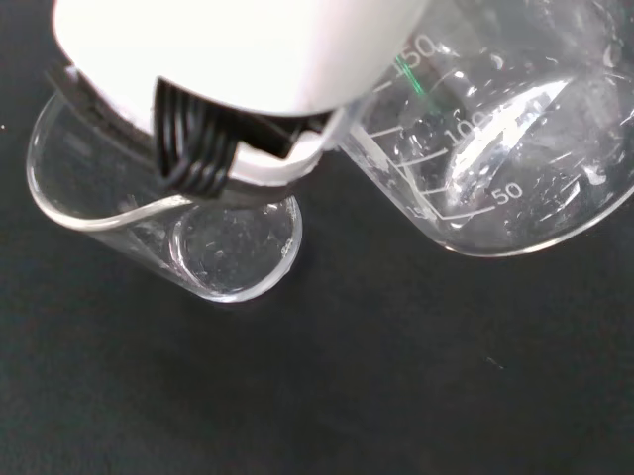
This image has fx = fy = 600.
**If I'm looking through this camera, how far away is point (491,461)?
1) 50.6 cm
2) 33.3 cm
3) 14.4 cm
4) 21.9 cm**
4

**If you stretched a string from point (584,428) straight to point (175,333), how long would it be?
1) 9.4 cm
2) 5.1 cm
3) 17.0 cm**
3

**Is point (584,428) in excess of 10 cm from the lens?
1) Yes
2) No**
1

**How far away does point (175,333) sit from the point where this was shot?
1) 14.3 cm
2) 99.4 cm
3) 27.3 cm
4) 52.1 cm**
3

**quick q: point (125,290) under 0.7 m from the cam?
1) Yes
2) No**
1

